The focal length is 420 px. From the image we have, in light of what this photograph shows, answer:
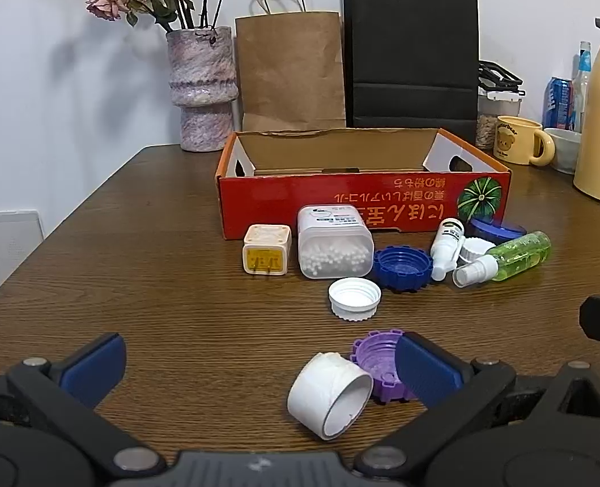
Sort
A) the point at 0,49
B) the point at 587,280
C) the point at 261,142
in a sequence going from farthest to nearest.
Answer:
1. the point at 0,49
2. the point at 261,142
3. the point at 587,280

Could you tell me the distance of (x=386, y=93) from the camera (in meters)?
0.76

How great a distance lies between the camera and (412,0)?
68.3cm

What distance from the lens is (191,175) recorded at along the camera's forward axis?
670mm

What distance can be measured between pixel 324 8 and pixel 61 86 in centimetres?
62.6

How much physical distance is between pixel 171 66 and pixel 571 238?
2.383 ft

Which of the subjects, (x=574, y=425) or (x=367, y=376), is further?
(x=367, y=376)

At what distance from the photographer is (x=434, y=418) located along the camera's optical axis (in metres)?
0.07

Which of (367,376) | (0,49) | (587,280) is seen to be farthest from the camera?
(0,49)

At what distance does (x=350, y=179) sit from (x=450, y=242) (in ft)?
0.39

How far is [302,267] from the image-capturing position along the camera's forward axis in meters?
0.37

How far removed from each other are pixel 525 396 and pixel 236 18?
33.63 inches

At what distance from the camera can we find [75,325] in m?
0.32

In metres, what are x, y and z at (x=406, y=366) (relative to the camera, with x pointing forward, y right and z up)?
(0.133, 0.036, -0.041)

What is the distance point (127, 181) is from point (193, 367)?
474mm

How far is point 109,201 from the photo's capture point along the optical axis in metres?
0.57

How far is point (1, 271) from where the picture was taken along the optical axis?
40.55 inches

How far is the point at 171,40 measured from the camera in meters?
0.70

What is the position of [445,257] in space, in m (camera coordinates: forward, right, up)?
(0.373, 0.134, -0.014)

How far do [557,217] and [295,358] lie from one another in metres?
0.44

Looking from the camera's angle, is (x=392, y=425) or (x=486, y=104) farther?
(x=486, y=104)

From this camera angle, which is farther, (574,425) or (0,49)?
(0,49)

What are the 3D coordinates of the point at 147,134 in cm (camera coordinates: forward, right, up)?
(89.0, -34.3, 24.7)
